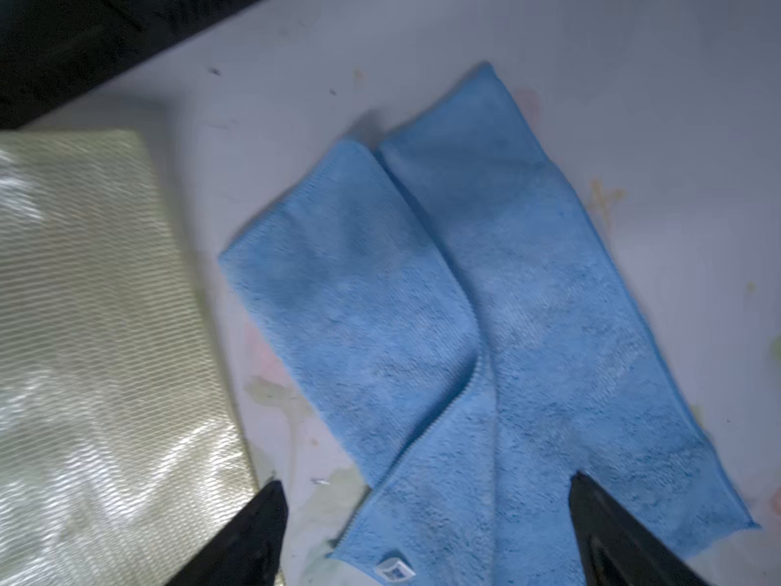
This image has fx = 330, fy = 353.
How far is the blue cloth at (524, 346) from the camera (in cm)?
19.7
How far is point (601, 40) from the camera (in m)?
0.19
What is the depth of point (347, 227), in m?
0.19
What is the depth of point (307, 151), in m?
0.19
